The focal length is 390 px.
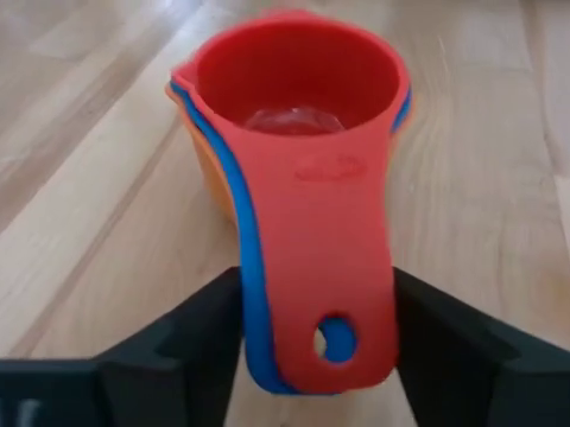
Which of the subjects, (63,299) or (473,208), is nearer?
(63,299)

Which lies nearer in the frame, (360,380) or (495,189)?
(360,380)

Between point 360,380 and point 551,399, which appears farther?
point 360,380

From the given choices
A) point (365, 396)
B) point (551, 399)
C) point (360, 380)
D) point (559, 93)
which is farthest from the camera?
point (559, 93)

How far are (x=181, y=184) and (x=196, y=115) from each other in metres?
0.07

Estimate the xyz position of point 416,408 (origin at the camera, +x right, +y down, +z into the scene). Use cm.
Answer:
(2.9, 4.3, 8.4)

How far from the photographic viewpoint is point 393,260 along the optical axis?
15.4 centimetres

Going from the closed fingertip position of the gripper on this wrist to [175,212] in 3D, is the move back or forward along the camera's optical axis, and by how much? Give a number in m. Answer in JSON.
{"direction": "forward", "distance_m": 0.059}

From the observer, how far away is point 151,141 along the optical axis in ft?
0.65

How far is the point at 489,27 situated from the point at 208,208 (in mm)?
239

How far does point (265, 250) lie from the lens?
0.294 ft

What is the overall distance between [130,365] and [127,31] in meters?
0.29

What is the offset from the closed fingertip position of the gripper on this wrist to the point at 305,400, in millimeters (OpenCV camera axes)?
(0, 40, 13)

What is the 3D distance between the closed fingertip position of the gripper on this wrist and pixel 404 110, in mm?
61

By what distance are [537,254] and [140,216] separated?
0.17 meters

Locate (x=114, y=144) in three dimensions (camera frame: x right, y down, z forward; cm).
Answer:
(-8.9, -3.6, 19.6)

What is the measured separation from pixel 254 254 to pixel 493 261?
111 mm

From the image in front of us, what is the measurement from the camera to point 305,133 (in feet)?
0.54

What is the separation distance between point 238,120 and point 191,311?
98mm

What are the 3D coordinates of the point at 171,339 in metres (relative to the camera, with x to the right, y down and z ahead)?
(-0.019, 0.021, 0.064)

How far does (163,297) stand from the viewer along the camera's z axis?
14.3cm

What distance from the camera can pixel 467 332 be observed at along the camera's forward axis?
6.7 centimetres

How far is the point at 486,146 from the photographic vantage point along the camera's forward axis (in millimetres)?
195

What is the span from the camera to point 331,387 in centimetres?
8.4

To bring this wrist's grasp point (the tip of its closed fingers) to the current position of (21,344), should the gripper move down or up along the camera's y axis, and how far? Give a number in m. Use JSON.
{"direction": "down", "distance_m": 0.027}

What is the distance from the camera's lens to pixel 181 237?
16.0 cm

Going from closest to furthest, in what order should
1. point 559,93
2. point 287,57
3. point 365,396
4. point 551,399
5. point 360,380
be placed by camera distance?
point 551,399 < point 360,380 < point 365,396 < point 287,57 < point 559,93
